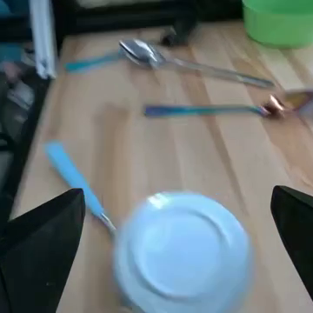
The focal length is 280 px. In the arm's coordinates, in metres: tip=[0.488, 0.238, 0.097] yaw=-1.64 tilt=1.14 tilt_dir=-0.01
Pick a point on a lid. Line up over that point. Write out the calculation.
Lid: at (181, 250)
Going straight down, the gripper lands at: (186, 204)
Gap right in the picture ≈ -0.003 m
Gap up in the picture ≈ -0.021 m
Picture right, in the arm's axes = (cos(yaw), sin(yaw)) = (cos(-1.64), sin(-1.64)) = (-0.069, -0.998)
Picture up, in the arm's axes = (-sin(yaw), cos(yaw)) = (0.998, -0.069)
Move = gap right * picture right + gap up * picture up = -0.003 * (-0.069, -0.998) + (-0.021) * (0.998, -0.069) = (-0.021, 0.004) m
Goal = tip + move = (0.488, 0.238) + (-0.021, 0.004) = (0.467, 0.242) m
Length of the move = sqrt((-0.021)^2 + 0.004^2) = 0.021 m
Lined up before the move (within 0.02 m)? 0.021 >= 0.02, so no
